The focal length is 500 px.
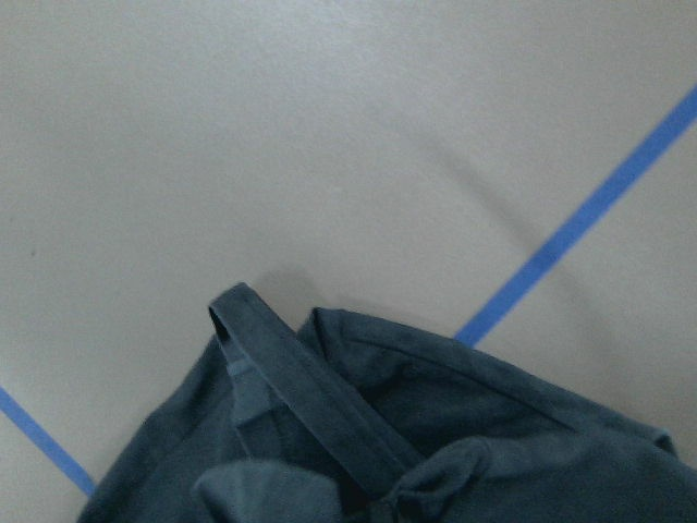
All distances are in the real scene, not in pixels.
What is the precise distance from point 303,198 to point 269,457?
12.0 cm

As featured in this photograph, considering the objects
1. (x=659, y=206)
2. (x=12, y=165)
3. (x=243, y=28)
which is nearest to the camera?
(x=659, y=206)

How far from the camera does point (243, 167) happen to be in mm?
237

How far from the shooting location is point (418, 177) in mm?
229

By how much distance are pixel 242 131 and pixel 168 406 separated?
0.461ft

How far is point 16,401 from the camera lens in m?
0.266

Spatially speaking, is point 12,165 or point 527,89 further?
point 12,165

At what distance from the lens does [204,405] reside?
250 millimetres

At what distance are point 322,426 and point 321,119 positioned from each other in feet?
0.455

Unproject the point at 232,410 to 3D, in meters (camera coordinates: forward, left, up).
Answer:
(0.238, 0.055, -0.071)

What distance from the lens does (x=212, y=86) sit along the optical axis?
0.778 feet

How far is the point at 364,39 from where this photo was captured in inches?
9.03

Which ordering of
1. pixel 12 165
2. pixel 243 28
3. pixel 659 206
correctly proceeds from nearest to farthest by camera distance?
pixel 659 206 < pixel 243 28 < pixel 12 165

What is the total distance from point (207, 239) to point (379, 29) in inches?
4.95

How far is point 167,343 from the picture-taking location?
0.251 metres

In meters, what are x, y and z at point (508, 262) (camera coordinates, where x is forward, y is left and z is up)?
(0.225, -0.071, -0.001)

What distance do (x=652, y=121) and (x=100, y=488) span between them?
0.315m

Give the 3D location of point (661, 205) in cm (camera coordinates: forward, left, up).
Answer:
(21.5, -13.3, 2.3)

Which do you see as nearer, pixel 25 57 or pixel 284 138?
pixel 284 138

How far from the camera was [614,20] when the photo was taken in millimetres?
213

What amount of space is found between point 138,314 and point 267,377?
7.8cm

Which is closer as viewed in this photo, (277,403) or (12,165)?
(277,403)

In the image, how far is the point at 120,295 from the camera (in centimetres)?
25.3
